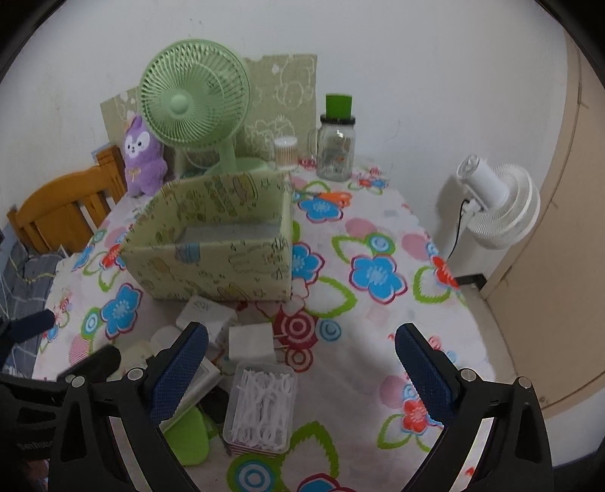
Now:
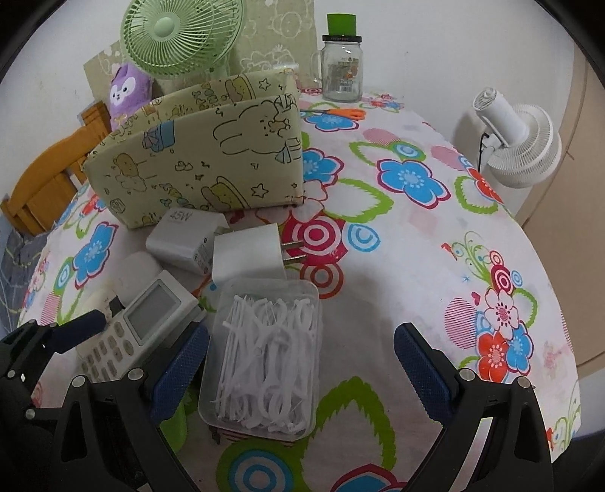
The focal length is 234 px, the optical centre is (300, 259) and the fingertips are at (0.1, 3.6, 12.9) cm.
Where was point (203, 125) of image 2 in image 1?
[221, 253]
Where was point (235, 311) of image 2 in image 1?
[244, 379]
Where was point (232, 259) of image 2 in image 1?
[242, 347]
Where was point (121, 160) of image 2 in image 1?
[156, 261]
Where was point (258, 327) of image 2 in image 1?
[258, 389]
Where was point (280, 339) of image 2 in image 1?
[271, 397]
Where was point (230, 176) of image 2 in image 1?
[238, 284]
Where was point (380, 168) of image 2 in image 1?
[353, 266]
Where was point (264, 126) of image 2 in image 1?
[264, 259]
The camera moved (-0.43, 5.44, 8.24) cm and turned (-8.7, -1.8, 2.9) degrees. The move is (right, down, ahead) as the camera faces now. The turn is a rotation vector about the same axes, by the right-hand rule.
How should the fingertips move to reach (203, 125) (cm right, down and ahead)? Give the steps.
In image 1: (221, 253)
Lens distortion: too large to triangulate
Estimated depth ≈ 12.4 cm
Right of the camera ≈ -6.3 cm
Down from the camera ≈ -8.7 cm
Offset = (right, down, depth) - fingertips = (-6.3, -8.7, 12.4) - (0.1, 3.6, 12.9) = (-6.4, -12.3, -0.5) cm
Is that point where the fingertips would close? no
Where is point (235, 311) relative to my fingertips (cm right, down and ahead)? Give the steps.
In image 1: (244, 379)
Lens distortion: too large to triangulate
Estimated depth ≈ 13.1 cm
Right of the camera ≈ -3.8 cm
Down from the camera ≈ 3.1 cm
Offset = (right, down, depth) - fingertips = (-3.8, 3.1, 13.1) - (0.1, 3.6, 12.9) = (-3.9, -0.5, 0.2) cm
Is that point where the fingertips would close? maybe
